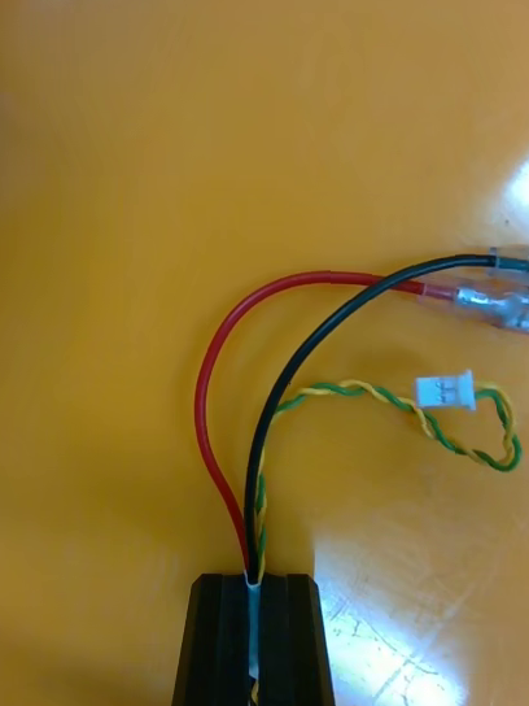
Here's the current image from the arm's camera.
depth of pixel [471, 461] - 9.2 centimeters
distance camera to pixel [8, 148] - 7.6 centimeters
pixel [450, 654] depth - 10.5 centimeters
pixel [56, 34] distance from viewpoint - 7.2 centimeters
pixel [470, 466] camera range - 9.2 centimeters
Euclidean distance pixel [450, 654] to pixel [8, 148] - 12.3 centimeters
